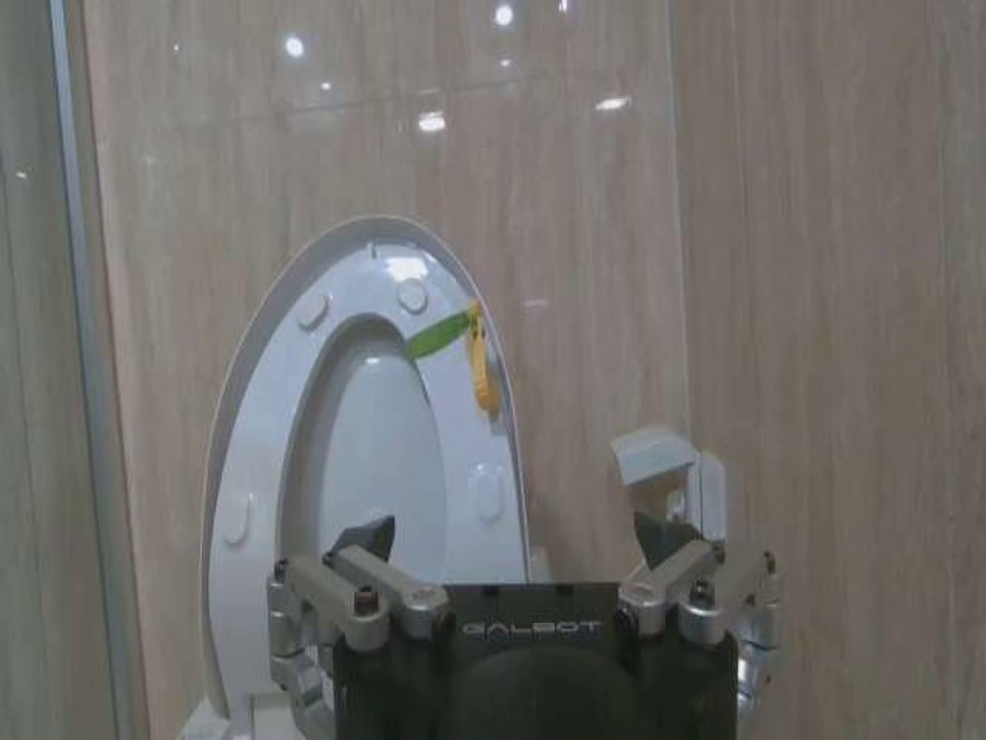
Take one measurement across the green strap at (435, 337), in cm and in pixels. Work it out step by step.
Physical size: about 7.8 cm
Edge pixels: (409, 350), (468, 321)
Apparent size = sqrt((468 - 409)^2 + (350 - 321)^2) = 66 px
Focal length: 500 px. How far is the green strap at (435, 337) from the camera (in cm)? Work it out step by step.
Distance = focal length * physical size / apparent size = 500 * 7.8 / 66 = 59.1 cm
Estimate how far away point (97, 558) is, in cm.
92.9
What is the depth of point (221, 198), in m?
0.929
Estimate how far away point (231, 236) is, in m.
0.928
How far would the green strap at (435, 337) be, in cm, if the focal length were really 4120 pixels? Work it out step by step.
Distance = focal length * physical size / apparent size = 4120 * 7.8 / 66 = 486.9 cm
